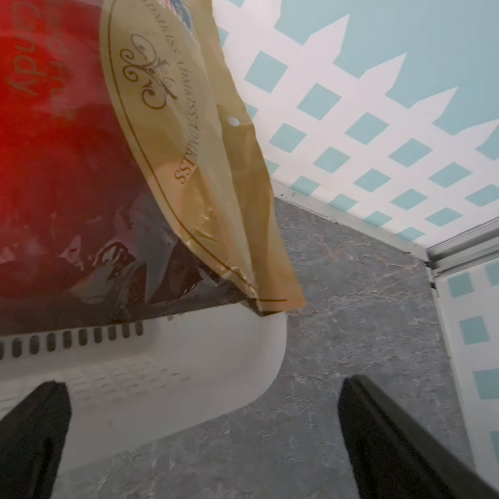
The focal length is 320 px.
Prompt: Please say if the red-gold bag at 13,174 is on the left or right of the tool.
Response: Measured against the claw, the red-gold bag at 13,174 lies left.

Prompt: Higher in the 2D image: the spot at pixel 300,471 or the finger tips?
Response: The finger tips are higher in the 2D image.

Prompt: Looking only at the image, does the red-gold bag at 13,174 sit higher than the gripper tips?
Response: Yes.

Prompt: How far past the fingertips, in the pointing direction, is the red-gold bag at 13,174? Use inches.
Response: The forward offset of the red-gold bag at 13,174 from the gripper's fingertips along the gripper's pointing direction is 2 in.

